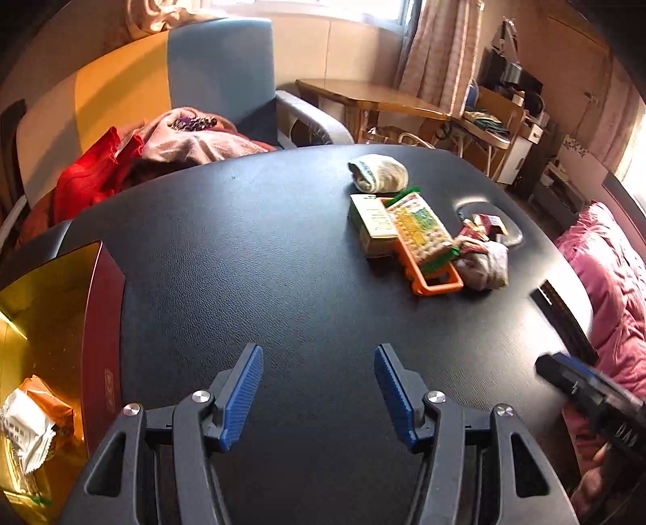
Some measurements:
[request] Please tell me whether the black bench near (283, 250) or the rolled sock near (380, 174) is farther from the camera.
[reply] the rolled sock
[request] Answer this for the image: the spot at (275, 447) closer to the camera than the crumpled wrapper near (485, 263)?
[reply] yes
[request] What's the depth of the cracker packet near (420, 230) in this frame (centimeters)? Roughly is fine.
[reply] 24 centimeters
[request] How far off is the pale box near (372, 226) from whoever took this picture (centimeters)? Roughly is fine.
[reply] 24 centimeters
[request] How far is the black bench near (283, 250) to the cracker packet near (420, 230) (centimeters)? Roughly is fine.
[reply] 14 centimeters
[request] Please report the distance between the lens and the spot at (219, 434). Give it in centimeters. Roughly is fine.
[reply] 6 centimeters
